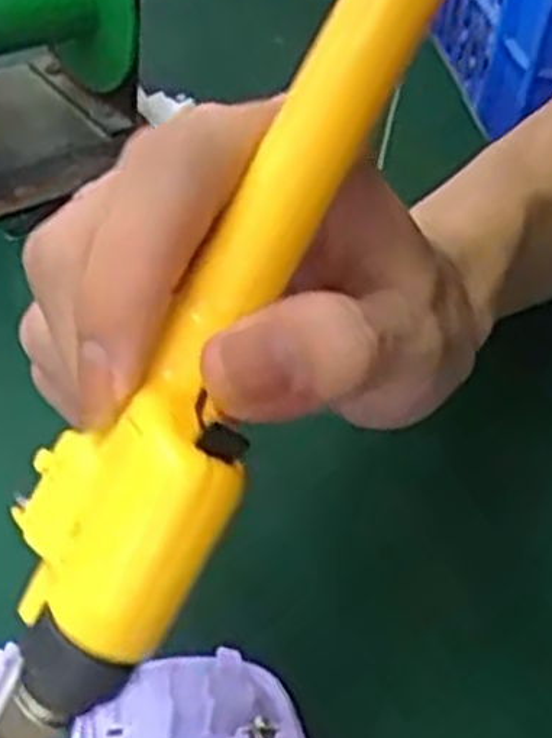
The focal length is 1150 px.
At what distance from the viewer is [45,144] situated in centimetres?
43.2

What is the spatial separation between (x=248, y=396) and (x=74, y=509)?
0.121ft

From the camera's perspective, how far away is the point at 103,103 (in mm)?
449

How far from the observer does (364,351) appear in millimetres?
205

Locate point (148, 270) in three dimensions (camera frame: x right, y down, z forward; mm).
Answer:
(-22, -17, 195)

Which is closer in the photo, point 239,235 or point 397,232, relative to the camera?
point 239,235

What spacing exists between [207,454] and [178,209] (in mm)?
43

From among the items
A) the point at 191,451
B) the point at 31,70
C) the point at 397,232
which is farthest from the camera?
the point at 31,70

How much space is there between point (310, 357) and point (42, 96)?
301mm

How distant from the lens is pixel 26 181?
42.2 cm

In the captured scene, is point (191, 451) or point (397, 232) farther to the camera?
point (397, 232)

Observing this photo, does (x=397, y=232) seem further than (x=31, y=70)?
No

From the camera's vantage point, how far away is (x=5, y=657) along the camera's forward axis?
0.285 meters

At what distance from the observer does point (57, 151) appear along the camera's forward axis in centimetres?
43.2

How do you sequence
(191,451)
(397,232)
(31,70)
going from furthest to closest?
(31,70)
(397,232)
(191,451)

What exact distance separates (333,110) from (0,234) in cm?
23.4

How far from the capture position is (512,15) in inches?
23.60

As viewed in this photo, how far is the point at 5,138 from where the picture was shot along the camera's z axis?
1.410ft

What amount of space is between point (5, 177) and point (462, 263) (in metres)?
0.193

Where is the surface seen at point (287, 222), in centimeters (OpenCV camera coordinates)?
(0.2, -2.6, 20.6)

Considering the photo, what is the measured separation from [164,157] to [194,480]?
0.181ft

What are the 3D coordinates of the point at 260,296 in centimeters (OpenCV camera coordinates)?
(-0.3, -1.3, 20.6)

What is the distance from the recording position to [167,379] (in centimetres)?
20.2
